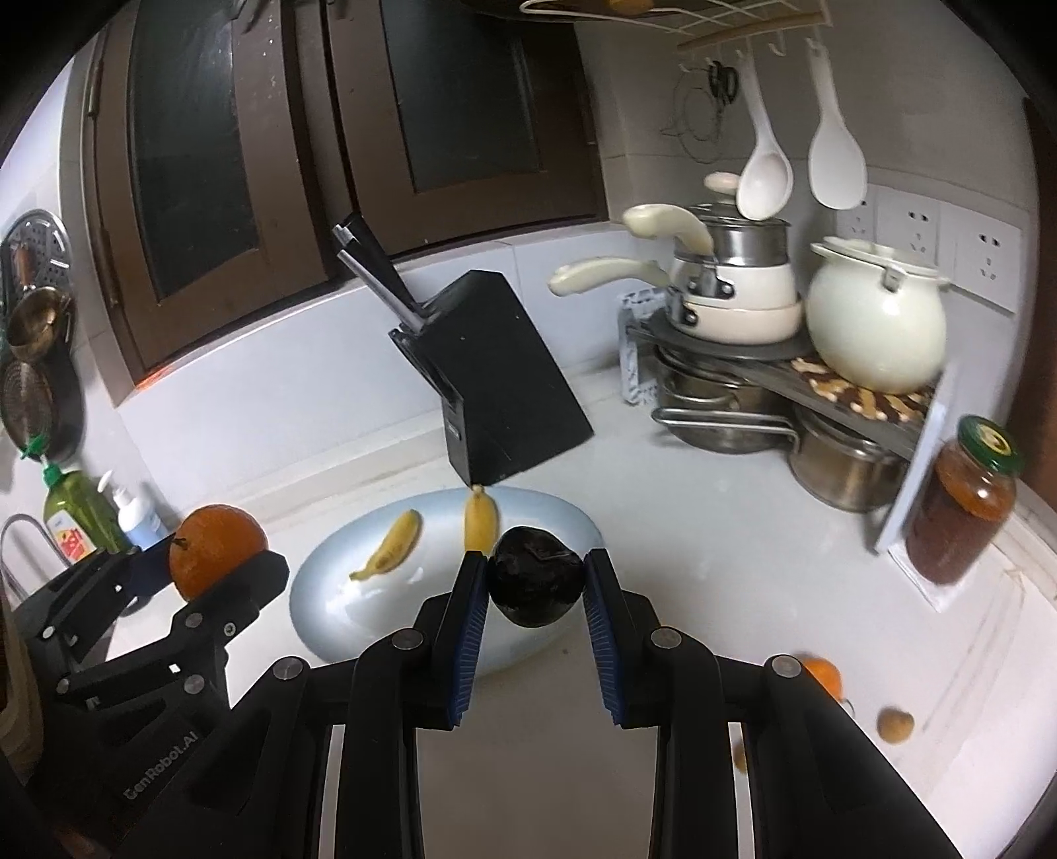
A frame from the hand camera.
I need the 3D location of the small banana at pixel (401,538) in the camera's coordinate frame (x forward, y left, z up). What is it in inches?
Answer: (15.4, 5.3, -3.3)
